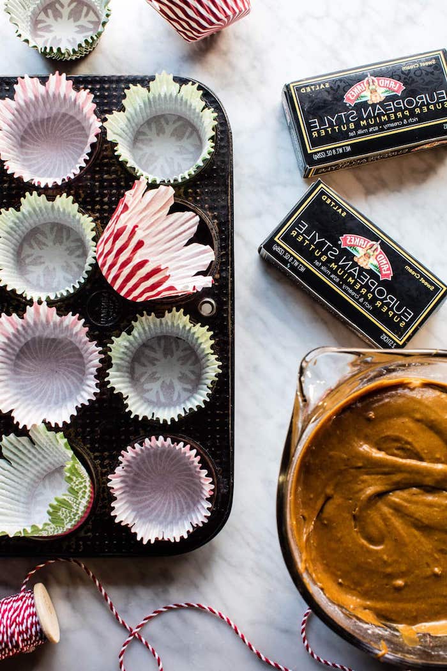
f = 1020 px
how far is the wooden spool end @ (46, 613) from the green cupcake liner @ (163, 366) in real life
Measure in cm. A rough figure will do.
19 cm
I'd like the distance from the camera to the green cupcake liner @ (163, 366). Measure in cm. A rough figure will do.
72 cm
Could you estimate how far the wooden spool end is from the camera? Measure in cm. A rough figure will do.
69 cm
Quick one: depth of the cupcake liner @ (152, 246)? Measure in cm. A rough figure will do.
67 cm
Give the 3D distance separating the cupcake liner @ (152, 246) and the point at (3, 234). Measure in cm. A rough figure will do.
11 cm
